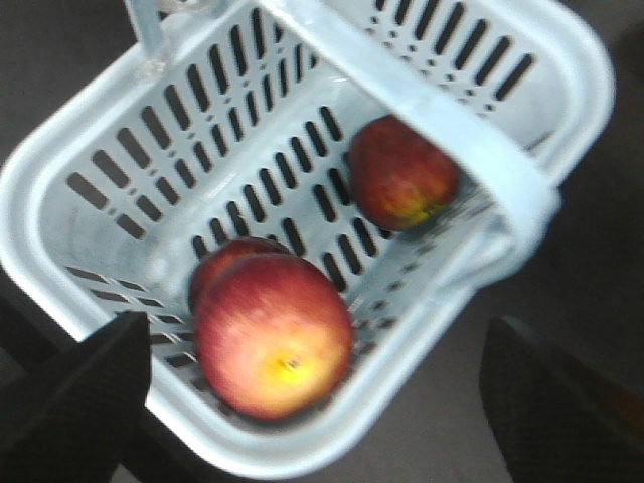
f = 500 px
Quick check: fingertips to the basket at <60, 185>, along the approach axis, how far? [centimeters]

12.1 cm or so.

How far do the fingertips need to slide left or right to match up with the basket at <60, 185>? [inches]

That's 4.7 in left.

